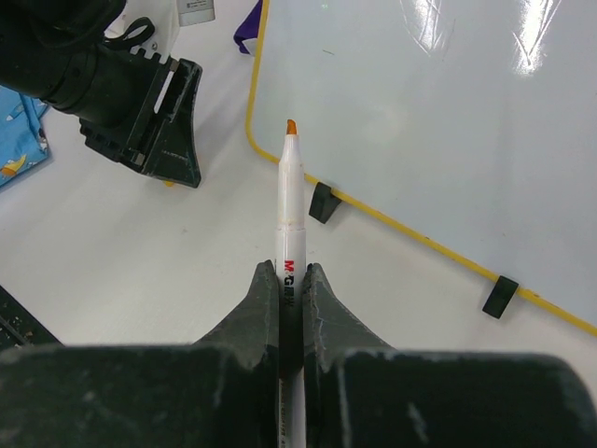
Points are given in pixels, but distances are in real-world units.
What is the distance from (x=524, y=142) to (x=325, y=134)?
0.147 meters

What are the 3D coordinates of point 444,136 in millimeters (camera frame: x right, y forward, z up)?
(100, 276, 60)

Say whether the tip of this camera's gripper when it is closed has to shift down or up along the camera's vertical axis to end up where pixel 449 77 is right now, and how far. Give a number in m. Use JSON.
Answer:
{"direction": "up", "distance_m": 0.113}

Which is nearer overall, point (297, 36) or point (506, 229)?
point (506, 229)

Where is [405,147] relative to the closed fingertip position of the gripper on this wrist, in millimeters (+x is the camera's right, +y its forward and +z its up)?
(80, 146, 74)

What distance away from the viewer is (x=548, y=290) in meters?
0.269

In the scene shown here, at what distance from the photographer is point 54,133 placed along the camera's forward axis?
491 mm

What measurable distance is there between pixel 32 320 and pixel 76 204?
0.125 metres

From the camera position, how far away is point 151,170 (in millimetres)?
333

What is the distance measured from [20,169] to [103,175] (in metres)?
0.102

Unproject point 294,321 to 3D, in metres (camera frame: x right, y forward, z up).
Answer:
(-0.001, 0.091, -0.022)

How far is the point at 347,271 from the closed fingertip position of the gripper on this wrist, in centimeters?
19.7

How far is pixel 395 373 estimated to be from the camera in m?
0.033

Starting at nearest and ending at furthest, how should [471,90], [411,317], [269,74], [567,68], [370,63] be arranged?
[567,68], [471,90], [370,63], [411,317], [269,74]

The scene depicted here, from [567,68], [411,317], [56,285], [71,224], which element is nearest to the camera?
[567,68]

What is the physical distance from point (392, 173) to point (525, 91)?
103mm

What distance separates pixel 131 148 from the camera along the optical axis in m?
0.317

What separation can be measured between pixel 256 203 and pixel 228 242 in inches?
1.80

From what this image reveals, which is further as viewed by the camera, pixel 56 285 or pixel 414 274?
pixel 56 285

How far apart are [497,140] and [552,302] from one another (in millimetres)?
116

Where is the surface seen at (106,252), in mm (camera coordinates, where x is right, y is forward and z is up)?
(-188, 393, -28)

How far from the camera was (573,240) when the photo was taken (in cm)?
25.0

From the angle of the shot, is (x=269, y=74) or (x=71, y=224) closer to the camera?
(x=269, y=74)

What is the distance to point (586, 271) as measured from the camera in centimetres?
25.2

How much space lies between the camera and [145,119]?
0.315 metres

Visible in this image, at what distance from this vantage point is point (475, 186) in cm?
27.5

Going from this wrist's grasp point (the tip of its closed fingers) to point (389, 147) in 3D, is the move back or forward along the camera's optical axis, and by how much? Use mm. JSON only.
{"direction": "forward", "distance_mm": 154}
